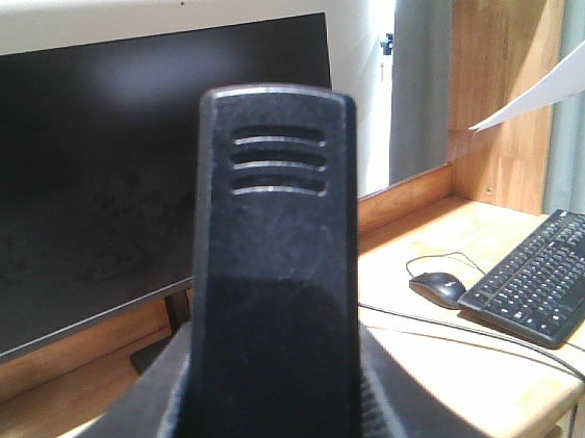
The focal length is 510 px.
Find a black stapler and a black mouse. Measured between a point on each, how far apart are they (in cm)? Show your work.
Black stapler: pixel (274, 271), depth ≈ 8.9 cm
Black mouse: pixel (437, 285), depth ≈ 85.5 cm
Offset across the image ≈ 29.6 cm
Depth offset = 85.5 - 8.9 = 76.6 cm
Straight-line distance = √(offset across the image² + depth offset²) = √(29.6² + 76.6²) = 82.1 cm
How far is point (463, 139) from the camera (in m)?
1.22
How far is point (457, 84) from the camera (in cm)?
118.0
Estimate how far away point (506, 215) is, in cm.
113.9
